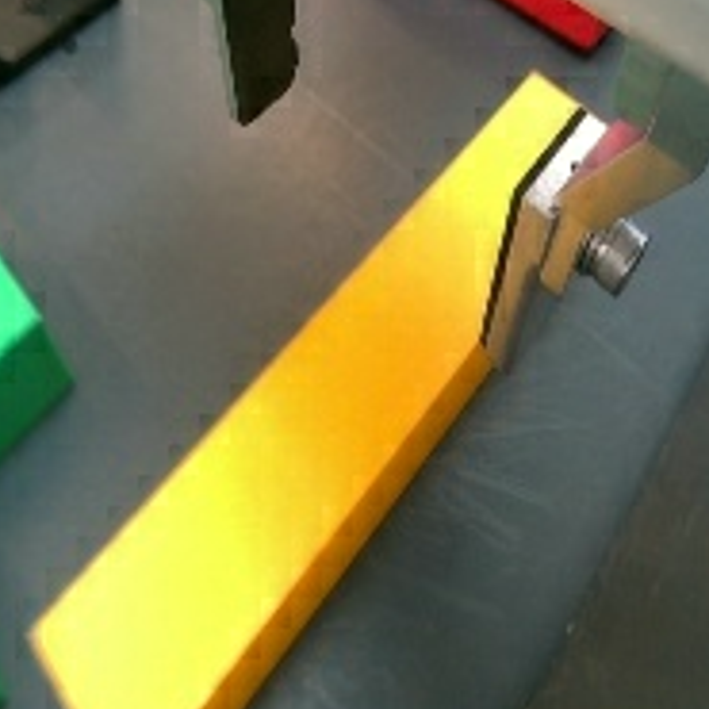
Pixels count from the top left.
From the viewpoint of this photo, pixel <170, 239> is 0.22 m away.
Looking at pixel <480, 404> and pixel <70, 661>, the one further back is pixel <480, 404>.
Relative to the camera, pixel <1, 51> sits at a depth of 0.25 m.
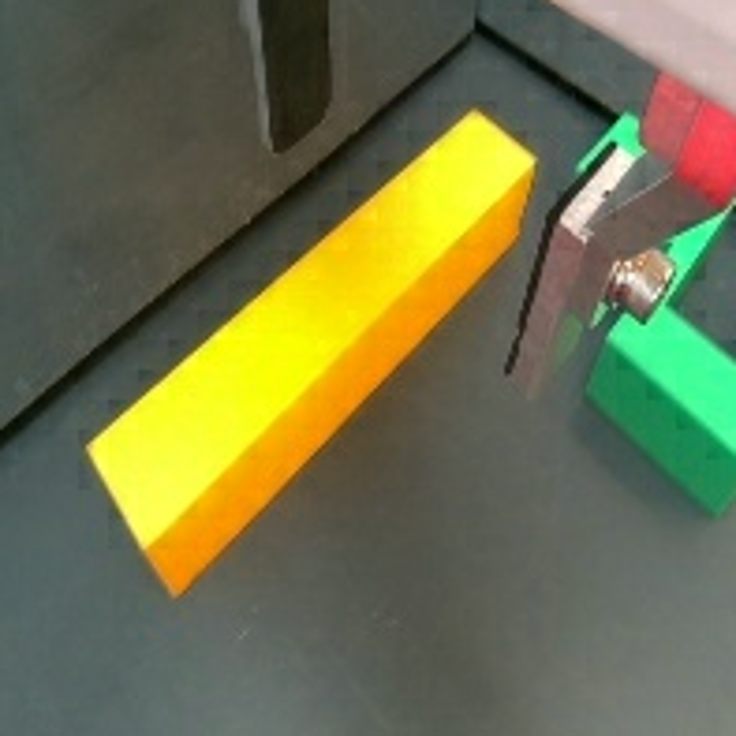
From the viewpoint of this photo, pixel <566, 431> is 0.24 m away.
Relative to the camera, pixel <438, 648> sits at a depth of 0.20 m.
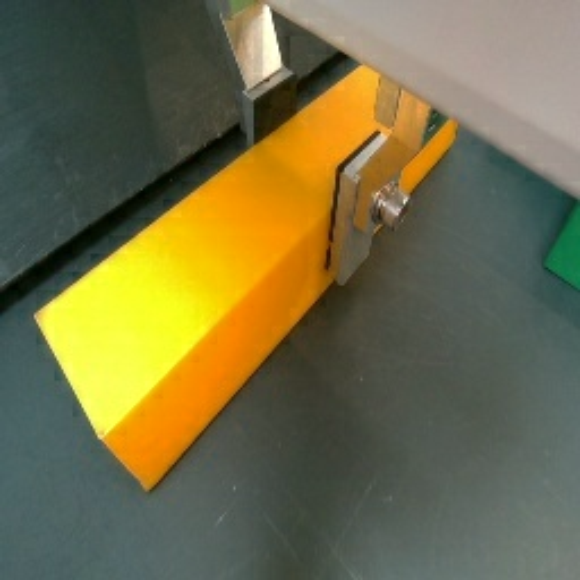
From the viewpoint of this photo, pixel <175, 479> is 0.11 m away.
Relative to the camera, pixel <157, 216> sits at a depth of 0.17 m.
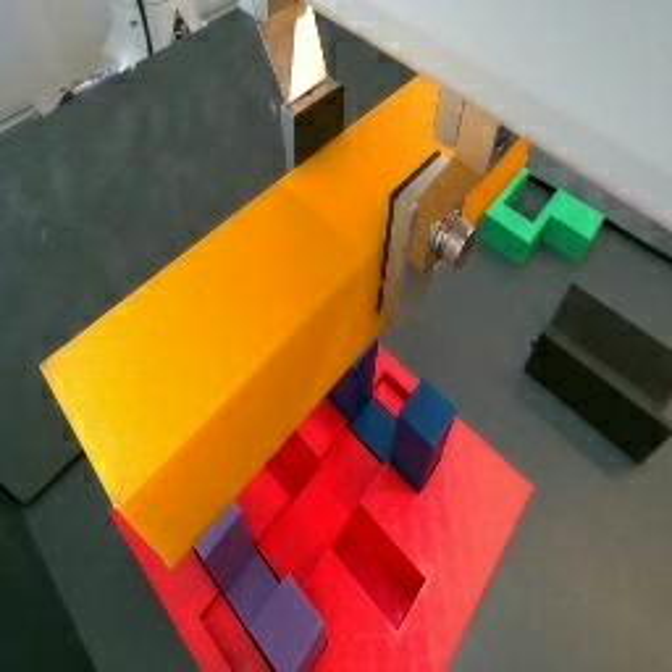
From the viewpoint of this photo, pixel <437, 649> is 0.27 m away.
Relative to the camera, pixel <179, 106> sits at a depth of 0.43 m.
